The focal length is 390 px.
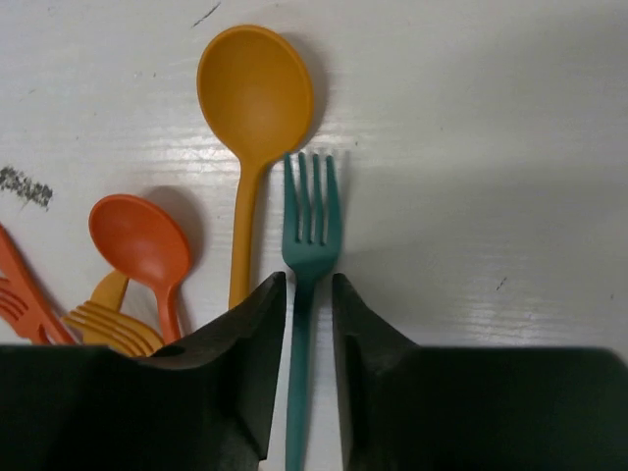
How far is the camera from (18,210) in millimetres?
175

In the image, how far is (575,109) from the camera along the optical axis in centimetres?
11.9

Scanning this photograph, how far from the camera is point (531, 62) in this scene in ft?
0.388

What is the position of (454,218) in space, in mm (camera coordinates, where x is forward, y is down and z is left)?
(135, -5, -46)

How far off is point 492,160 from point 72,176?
168 millimetres

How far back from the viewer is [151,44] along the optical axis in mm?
142

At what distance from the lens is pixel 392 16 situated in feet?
0.404

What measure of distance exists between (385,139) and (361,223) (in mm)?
31

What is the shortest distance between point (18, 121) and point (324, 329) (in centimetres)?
15.8

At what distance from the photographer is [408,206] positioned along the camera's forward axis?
13.7 cm

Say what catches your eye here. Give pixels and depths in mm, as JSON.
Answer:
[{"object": "red-orange spoon", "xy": [137, 241], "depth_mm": 154}, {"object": "yellow fork", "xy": [109, 319], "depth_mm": 163}, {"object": "red-orange fork", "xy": [21, 295], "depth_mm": 184}, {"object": "small dark scrap", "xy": [25, 186], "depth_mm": 171}, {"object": "yellow-orange spoon", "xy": [253, 92], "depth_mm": 130}, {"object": "teal fork", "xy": [309, 221], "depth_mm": 145}]

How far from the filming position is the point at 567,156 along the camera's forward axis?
0.123 metres

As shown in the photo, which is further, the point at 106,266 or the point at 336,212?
the point at 106,266

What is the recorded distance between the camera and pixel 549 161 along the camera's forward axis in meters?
0.124

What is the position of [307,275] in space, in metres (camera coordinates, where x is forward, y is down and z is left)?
(0.150, 0.017, 0.006)

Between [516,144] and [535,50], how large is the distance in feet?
0.093

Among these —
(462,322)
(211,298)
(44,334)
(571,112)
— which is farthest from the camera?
(44,334)

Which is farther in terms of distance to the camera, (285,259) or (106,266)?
(106,266)
